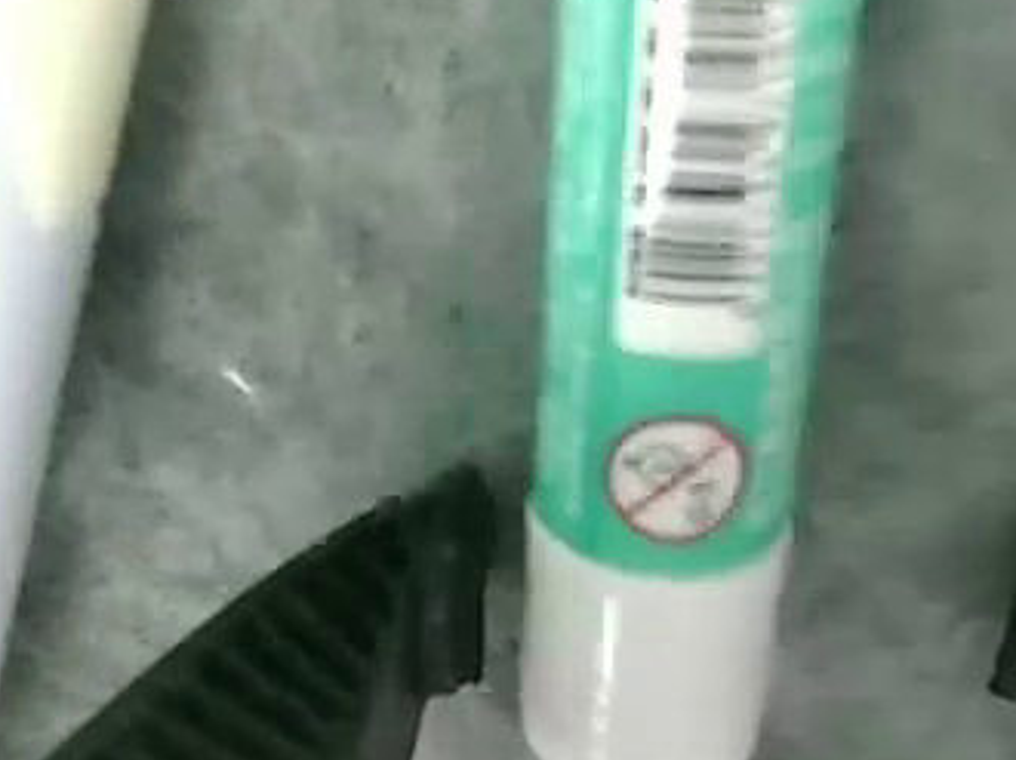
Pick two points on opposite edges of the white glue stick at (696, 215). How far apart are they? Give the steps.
Real size: about 1.9 cm
Endpoints: (553, 205), (826, 225)
Size in the image = sqrt((826 - 553)^2 + (225 - 205)^2) = 274 px
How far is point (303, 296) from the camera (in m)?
0.107
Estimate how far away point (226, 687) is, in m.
0.096
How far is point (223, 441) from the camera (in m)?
0.112
